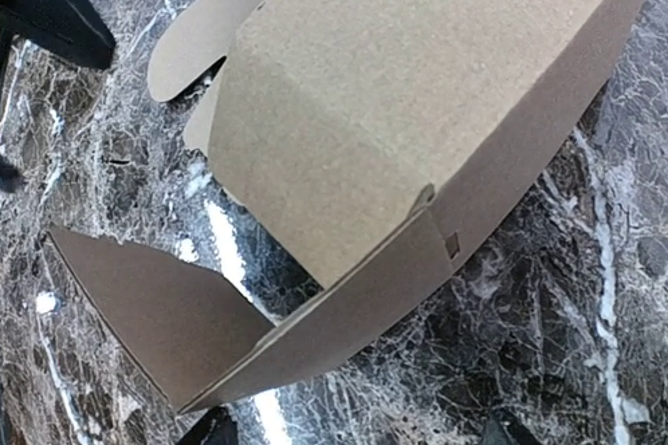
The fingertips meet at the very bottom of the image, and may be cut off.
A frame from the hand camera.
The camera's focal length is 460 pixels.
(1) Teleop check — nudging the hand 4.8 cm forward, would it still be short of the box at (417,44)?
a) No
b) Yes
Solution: a)
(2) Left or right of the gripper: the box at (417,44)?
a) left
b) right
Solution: b)
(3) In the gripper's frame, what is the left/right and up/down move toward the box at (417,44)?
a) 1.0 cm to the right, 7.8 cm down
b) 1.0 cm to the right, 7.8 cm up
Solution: b)
